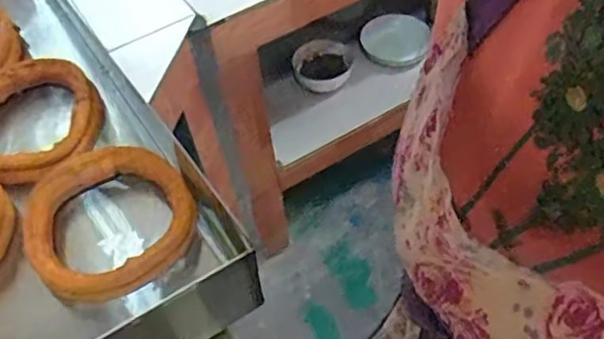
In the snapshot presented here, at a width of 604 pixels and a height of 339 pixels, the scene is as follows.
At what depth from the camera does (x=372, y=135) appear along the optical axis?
57.78 inches

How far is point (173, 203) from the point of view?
63.5 cm

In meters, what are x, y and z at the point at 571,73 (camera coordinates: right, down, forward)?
(0.099, -0.035, 0.229)

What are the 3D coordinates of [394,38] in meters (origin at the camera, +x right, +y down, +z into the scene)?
(0.235, -0.334, 1.590)

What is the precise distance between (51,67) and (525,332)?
0.673m

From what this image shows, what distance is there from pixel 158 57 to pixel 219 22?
11.7 cm

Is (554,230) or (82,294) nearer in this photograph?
(554,230)

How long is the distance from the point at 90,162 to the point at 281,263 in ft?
3.298

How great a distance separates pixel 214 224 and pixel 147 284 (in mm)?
92

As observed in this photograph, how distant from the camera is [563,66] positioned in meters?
0.232

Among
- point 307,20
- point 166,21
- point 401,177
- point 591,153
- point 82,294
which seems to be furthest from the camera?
point 307,20

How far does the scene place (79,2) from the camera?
2.940 ft

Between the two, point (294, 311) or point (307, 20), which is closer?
point (307, 20)

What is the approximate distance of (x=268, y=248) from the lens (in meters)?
1.663

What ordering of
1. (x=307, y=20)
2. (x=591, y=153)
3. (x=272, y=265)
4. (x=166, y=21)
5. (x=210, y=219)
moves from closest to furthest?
(x=591, y=153)
(x=210, y=219)
(x=166, y=21)
(x=307, y=20)
(x=272, y=265)

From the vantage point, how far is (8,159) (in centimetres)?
67.9

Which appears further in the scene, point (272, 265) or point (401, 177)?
point (272, 265)

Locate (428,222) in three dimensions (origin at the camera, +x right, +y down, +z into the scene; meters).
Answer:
(0.054, 0.023, 0.265)

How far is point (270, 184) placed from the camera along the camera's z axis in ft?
4.726

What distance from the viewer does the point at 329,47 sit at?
1.543 meters

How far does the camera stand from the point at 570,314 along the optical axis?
0.241m

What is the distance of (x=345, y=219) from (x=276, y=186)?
1.013 feet

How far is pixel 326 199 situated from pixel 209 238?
109.3 centimetres
